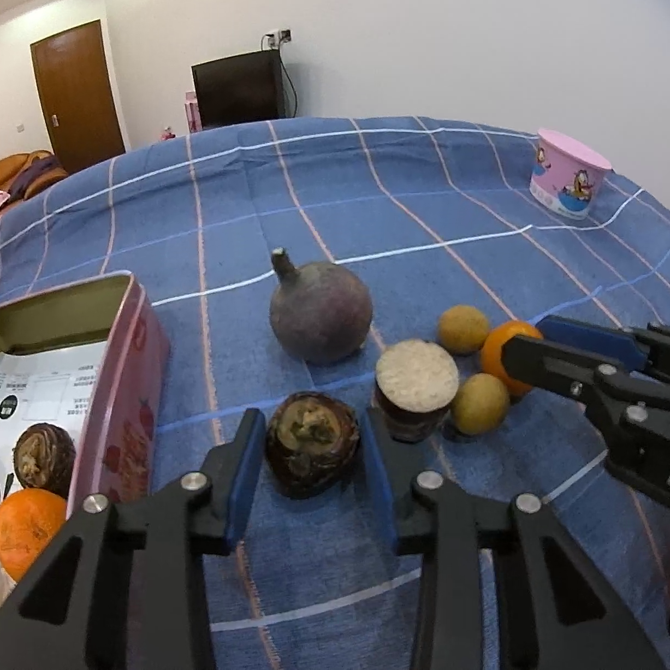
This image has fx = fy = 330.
The distance from the camera to the pink tin located at column 568, row 173 is 9.9 inches.
The true width of the purple fruit located at column 320, row 303 is 1.8 inches.
A string stretched from the blue checked cloth located at column 426, row 207 to the purple fruit located at column 320, row 303 would measure 7.9 inches.
The range from the camera to the purple fruit located at column 320, row 303 is 5.4 inches.
